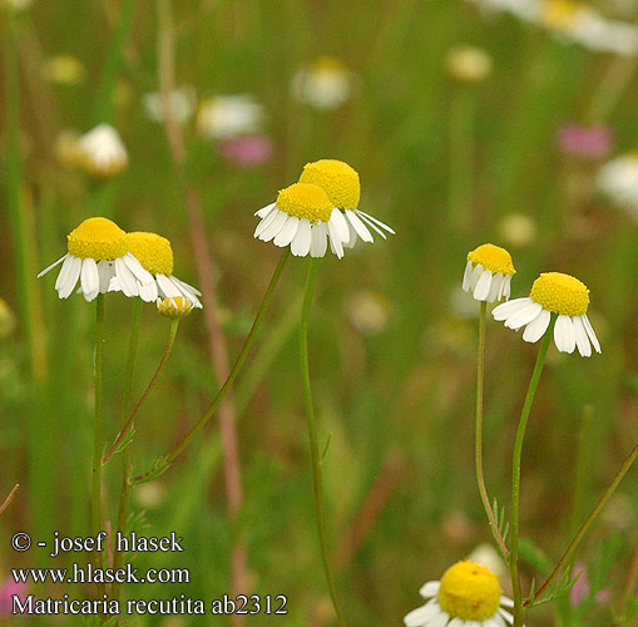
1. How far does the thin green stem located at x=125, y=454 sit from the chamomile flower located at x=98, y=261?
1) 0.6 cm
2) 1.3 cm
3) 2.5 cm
3
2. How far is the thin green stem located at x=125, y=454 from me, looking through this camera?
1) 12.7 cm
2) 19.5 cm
2
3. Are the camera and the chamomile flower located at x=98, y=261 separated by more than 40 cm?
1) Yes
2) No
2
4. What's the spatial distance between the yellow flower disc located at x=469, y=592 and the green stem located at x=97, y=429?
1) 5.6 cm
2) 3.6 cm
1
